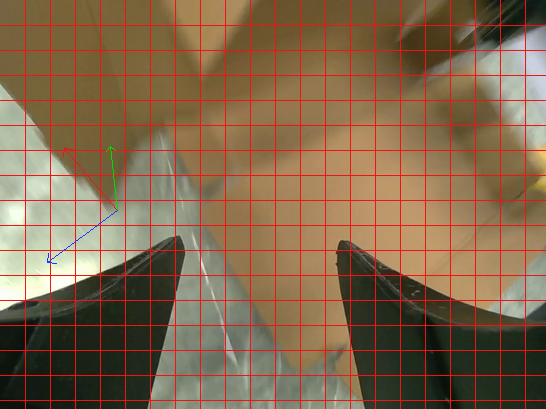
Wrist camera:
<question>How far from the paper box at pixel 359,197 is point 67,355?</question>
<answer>~0.307 meters</answer>
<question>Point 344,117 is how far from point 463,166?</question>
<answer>~0.168 meters</answer>
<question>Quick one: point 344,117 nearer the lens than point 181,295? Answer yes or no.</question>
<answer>No</answer>
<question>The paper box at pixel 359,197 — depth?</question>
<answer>~0.342 meters</answer>
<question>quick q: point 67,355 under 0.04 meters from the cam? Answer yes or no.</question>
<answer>No</answer>
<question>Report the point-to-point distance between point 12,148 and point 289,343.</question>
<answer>~0.261 meters</answer>
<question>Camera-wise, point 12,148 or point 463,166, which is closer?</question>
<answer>Point 12,148</answer>
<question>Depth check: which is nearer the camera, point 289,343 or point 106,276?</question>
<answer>Point 106,276</answer>
